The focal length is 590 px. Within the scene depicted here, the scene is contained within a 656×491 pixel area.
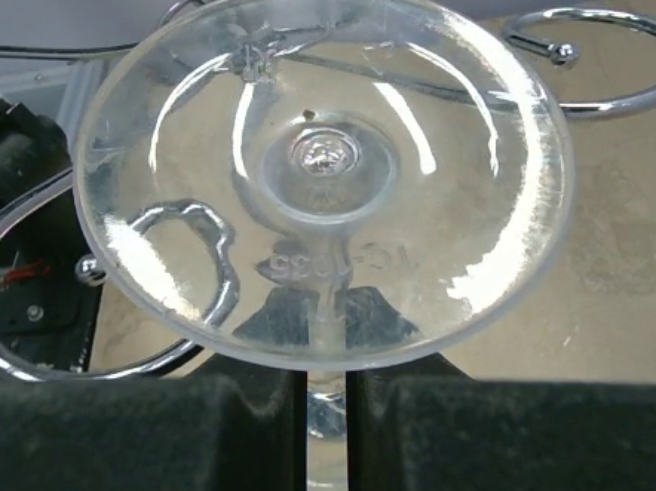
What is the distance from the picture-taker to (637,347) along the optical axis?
0.43 meters

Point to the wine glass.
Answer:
[324, 165]

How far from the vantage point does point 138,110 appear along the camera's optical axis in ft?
0.28

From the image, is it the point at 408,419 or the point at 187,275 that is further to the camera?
the point at 187,275

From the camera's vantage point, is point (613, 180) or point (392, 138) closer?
point (392, 138)

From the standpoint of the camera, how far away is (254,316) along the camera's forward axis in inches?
2.74

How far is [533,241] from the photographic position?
0.239 ft

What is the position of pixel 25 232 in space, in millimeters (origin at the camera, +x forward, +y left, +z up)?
(507, 263, 12)

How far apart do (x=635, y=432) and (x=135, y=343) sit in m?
0.49

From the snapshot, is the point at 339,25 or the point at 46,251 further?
the point at 46,251

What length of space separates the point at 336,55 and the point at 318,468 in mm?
360

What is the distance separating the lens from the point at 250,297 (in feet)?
0.24

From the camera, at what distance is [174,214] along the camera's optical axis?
0.263 feet

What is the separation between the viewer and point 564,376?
0.42m

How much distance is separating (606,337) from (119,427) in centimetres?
46.1

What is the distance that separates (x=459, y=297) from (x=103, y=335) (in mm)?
481

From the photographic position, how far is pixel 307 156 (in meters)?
0.09

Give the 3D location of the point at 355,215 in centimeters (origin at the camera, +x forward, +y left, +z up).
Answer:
(7.9, -0.4, 0.4)
